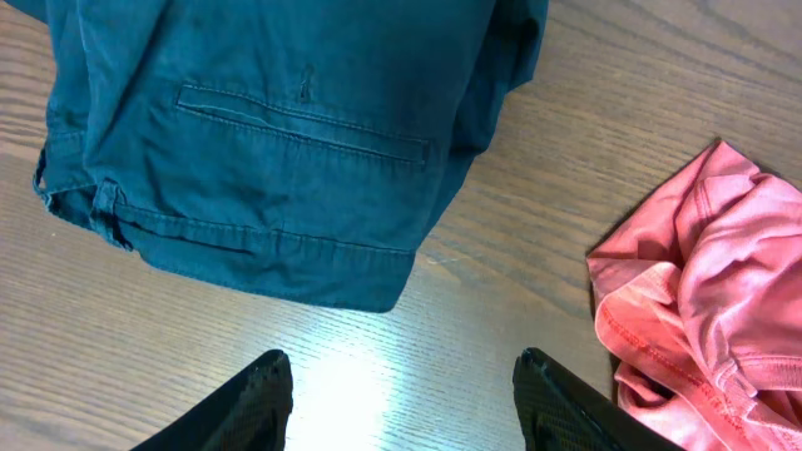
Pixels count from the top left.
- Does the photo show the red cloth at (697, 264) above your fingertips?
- Yes.
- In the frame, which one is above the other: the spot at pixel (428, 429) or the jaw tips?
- The jaw tips.
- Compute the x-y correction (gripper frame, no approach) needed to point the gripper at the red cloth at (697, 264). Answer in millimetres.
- 191 mm to the right, 66 mm down.
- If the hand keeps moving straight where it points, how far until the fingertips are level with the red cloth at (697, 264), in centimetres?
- 15.4 cm.
